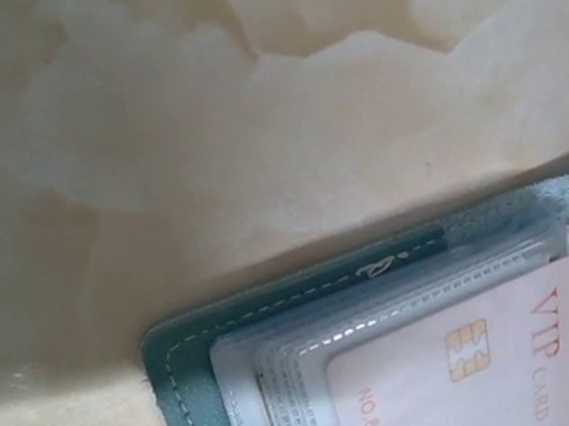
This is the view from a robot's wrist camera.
(1) I want to know how far pixel [178, 64] is from the camera.
Solution: 3.7 inches
(2) What's the depth of pixel [453, 131] in this frame?
Solution: 4.5 inches
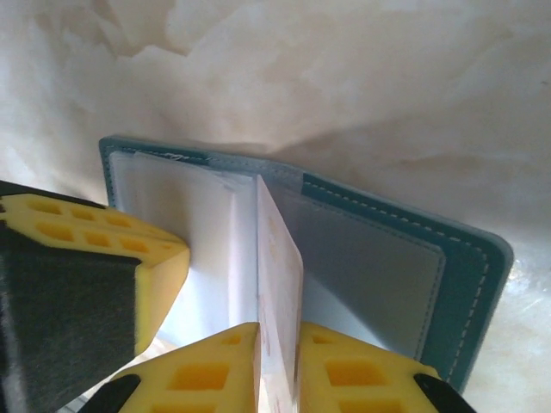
(3) I want to know how far pixel [28, 335] is from the camera.
Solution: 3.4 inches
(4) What's the depth of pixel [322, 19] in this frame?
Solution: 3.7 inches
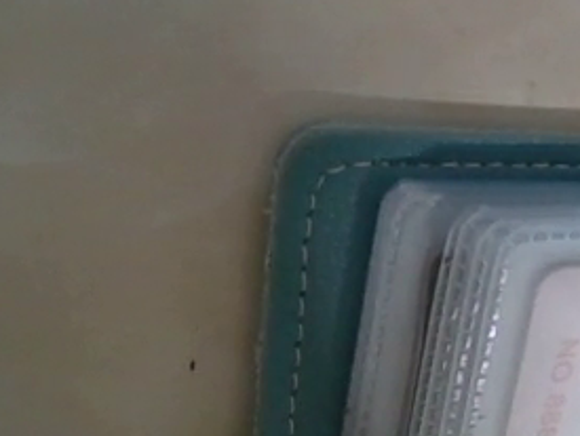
(5) I want to know how far pixel [467, 331] is from the camera.
Solution: 3.3 inches
(6) What's the depth of pixel [220, 196] in this frame?
Solution: 3.3 inches
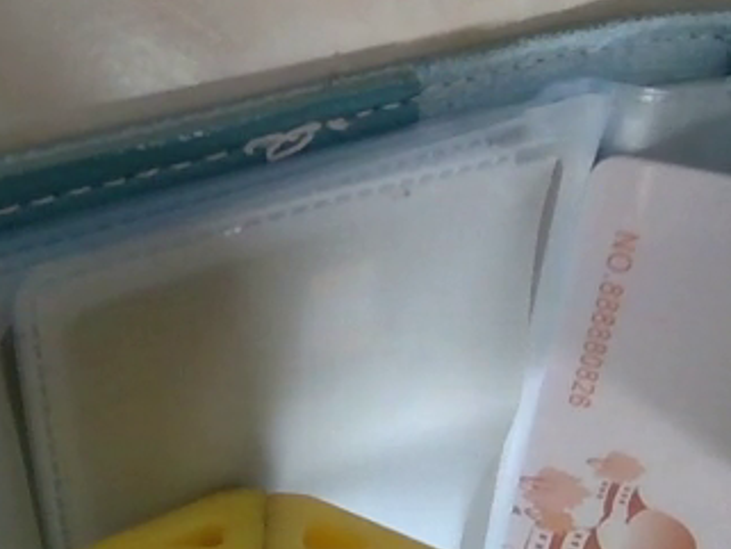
(7) I want to know how far pixel [80, 379] is from the camera.
Solution: 2.9 inches
(8) What's the depth of pixel [727, 276] in this frame?
Solution: 4.2 inches
